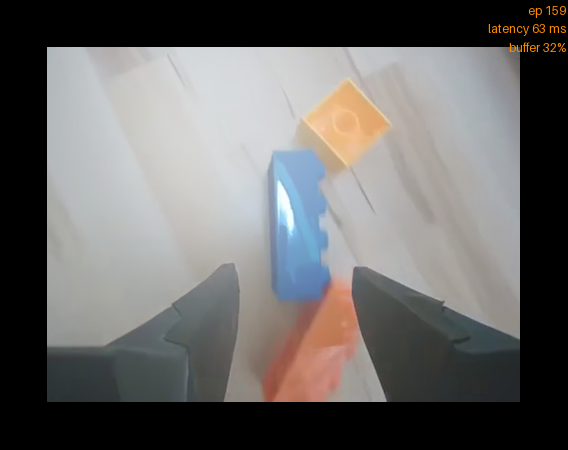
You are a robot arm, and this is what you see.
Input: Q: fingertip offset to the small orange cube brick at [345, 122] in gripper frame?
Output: My fingers reach the small orange cube brick at [345, 122] once I move 2.7 centimetres to the right, 4.5 centimetres up and 7.3 centimetres forward.
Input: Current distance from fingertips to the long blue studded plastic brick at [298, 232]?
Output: Distance from the claw tips to the long blue studded plastic brick at [298, 232] is estimated at 3.7 centimetres.
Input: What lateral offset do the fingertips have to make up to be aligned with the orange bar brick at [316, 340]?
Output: The left-right offset of the orange bar brick at [316, 340] with respect to the end effector is 1.0 centimetres to the right.
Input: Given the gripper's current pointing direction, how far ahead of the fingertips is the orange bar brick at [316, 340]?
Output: The remaining forward travel before the fingers are even with the orange bar brick at [316, 340] is 1.7 centimetres.
